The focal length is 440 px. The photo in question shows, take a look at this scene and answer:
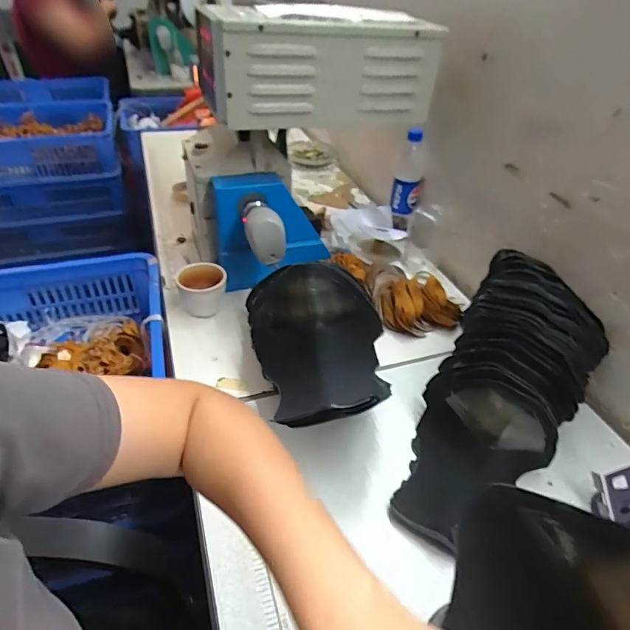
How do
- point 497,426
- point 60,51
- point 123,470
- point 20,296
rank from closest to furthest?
point 123,470 → point 497,426 → point 20,296 → point 60,51

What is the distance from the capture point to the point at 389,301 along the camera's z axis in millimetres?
769

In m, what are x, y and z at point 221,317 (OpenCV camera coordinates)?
(-0.160, 0.004, 0.756)

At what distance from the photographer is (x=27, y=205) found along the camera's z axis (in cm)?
139.4

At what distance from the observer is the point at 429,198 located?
91.4 centimetres

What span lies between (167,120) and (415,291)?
1356 mm

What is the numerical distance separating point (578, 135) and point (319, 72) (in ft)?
1.156

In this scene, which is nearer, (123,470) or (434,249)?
(123,470)

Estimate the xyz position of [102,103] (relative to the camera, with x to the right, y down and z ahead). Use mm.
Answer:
(-761, -756, 1576)

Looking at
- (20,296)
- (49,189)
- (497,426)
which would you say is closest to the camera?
(497,426)

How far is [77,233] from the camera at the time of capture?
1.495 metres

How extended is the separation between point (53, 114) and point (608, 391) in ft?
6.235

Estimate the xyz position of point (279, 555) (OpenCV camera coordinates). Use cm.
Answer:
(-2.0, 13.7, 25.0)

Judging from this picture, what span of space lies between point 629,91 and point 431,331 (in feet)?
1.361

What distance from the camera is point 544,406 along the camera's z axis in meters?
0.458

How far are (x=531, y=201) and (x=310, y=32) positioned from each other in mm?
398

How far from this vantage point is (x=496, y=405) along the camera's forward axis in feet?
1.562

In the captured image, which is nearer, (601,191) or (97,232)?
(601,191)

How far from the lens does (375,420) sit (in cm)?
59.1

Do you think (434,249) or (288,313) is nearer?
(288,313)

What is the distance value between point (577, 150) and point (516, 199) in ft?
0.458

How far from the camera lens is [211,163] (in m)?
0.772

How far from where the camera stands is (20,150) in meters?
1.308
